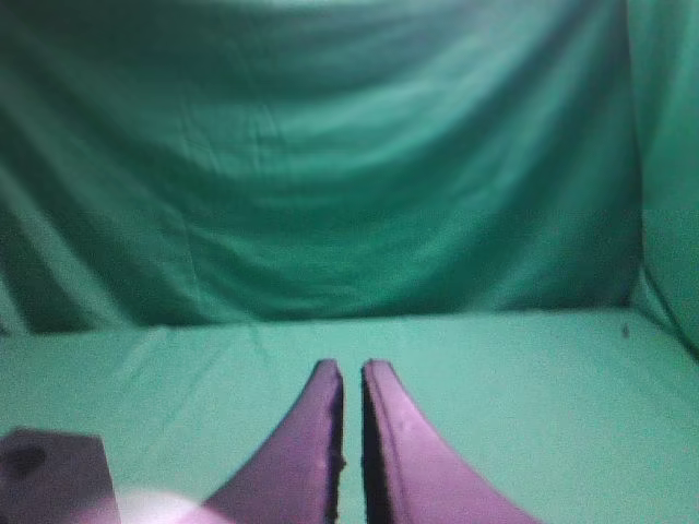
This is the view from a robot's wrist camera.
which farther pixel column 224, row 262 vs pixel column 135, row 380	Pixel column 224, row 262
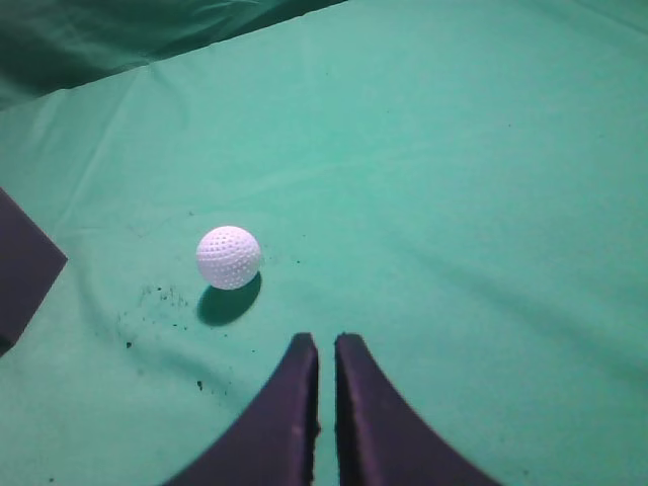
which farther pixel column 69, row 188 vs pixel column 390, row 135	Pixel column 69, row 188
